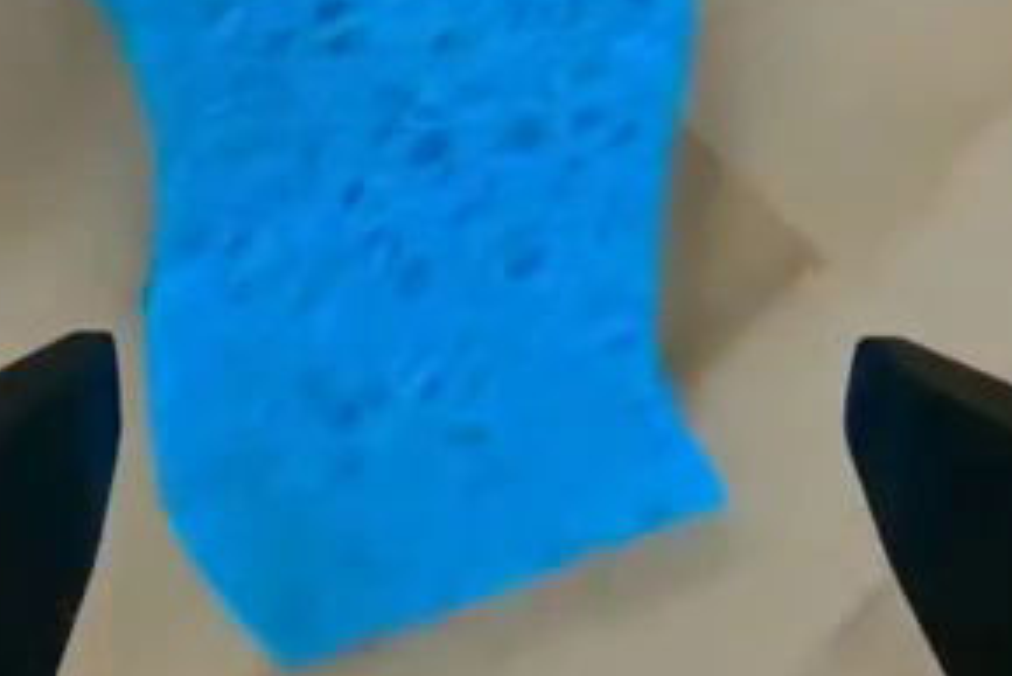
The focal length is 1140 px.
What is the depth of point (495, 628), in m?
0.172
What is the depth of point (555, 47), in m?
0.131
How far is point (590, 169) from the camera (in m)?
0.136
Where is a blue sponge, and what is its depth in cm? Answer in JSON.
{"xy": [411, 134], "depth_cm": 13.1}
